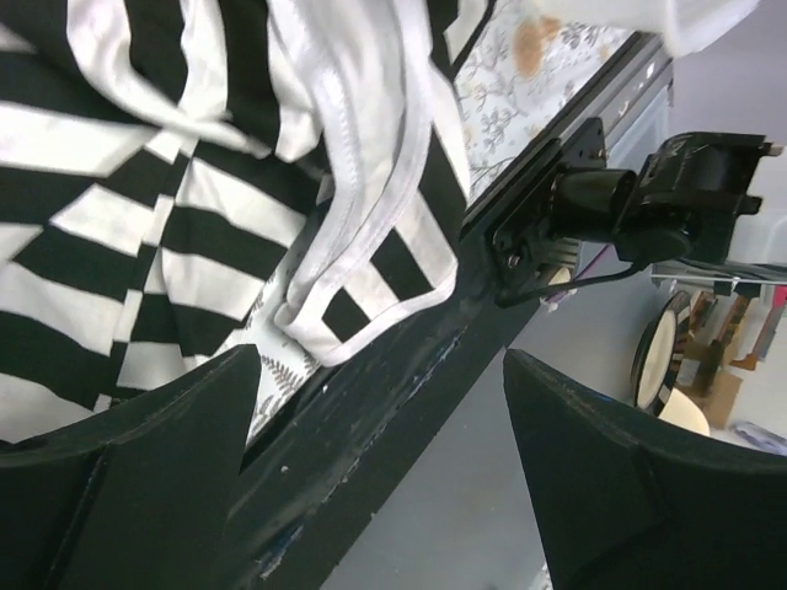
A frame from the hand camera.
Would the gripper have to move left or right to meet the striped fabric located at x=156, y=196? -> Left, judging by the image.
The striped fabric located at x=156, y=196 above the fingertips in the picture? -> Yes.
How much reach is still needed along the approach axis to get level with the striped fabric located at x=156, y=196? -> 6.0cm from the fingertips.
